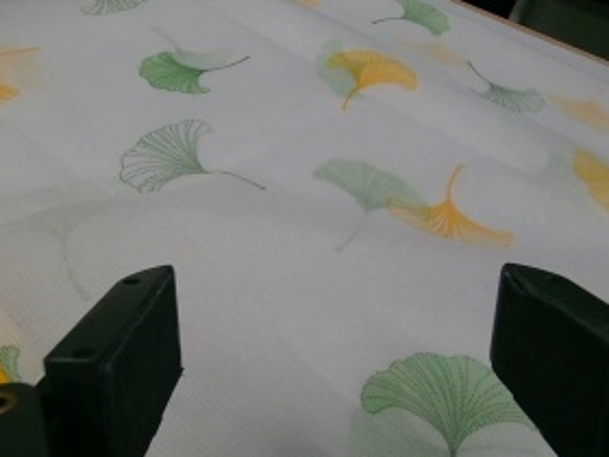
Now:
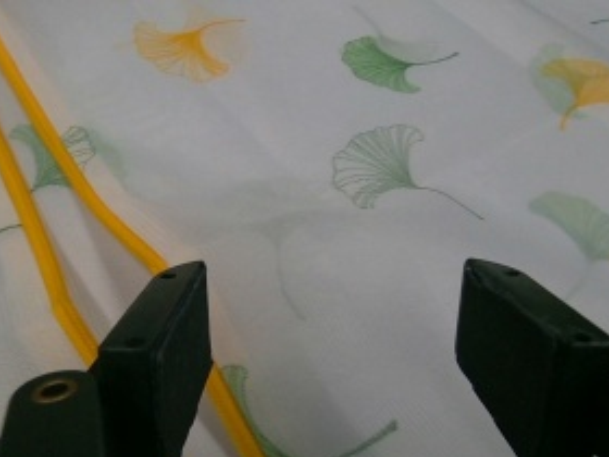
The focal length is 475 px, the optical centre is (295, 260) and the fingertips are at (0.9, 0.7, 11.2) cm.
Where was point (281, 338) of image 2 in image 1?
[58, 316]
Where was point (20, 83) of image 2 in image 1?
out of view
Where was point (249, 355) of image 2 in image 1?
[22, 336]
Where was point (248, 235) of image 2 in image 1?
[31, 233]
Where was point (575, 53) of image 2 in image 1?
[352, 46]
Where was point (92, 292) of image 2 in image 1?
out of view
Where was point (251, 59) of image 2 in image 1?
[43, 82]
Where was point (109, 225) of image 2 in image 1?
out of view
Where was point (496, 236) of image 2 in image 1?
[279, 201]
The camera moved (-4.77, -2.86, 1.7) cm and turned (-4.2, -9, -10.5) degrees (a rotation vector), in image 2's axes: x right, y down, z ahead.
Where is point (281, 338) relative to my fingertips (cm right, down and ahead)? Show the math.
Same point in image 1: (58, 316)
Lens distortion: small
Without the rotation = (58, 316) rotated by (4.2, 9, 10.5) degrees = (143, 244)
Shift in x = 143 - 281 = -138 px
Pixels from centre = 143 - 295 = -152 px
Depth = (focal length * move right - pixels from centre * move ahead) / shift = (475 * (-4.77) - (-152) * 1.7) / (-138) = (-2265.75 - (-258.4)) / (-138) = -2007.35 / (-138) = 14.5 cm
Right of the camera = (x - centre x) * depth / focal length = (281 - 295) * 14.5 / 475 = -0.4 cm
Down from the camera = (y - centre y) * depth / focal length = (338 - 260) * 14.5 / 475 = 2.4 cm
From the fingertips = (right, down, depth) - fingertips = (-0.4, 2.4, 14.5) - (0.9, 0.7, 11.2) = (-1.3, 1.7, 3.3) cm
Would closing now pinch that exact spot? no
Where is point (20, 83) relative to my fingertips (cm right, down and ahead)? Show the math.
Same point in image 1: out of view, so can't triangulate
Depth by eye ~ 19.6 cm
Right of the camera ~ -11.5 cm
Down from the camera ~ -7.4 cm
From the fingertips = (right, down, depth) - fingertips = (-11.5, -7.4, 19.6) - (0.9, 0.7, 11.2) = (-12.4, -8.1, 8.4) cm
Would closing now pinch that exact spot? no
